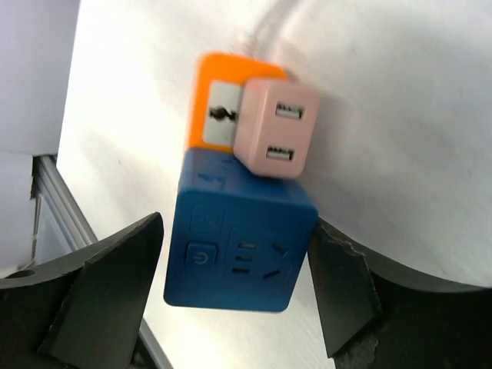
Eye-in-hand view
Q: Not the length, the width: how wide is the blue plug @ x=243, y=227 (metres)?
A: 0.057 metres
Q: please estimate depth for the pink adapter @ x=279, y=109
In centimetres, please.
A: 12.4 centimetres
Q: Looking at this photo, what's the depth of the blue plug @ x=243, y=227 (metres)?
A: 0.121 metres
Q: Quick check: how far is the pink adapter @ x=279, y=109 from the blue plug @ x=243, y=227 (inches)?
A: 2.0 inches
